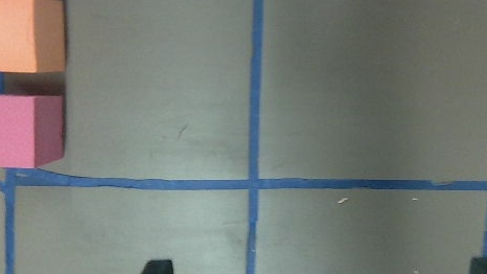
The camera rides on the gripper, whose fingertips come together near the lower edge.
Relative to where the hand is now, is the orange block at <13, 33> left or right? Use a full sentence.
Horizontally, the orange block at <13, 33> is offset from the gripper to the left.

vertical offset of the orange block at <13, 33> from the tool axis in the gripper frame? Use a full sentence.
On the wrist cam picture, the orange block at <13, 33> is away from where the fingers aim, vertically, by 8 centimeters up.

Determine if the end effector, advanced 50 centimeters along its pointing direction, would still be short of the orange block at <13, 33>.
no

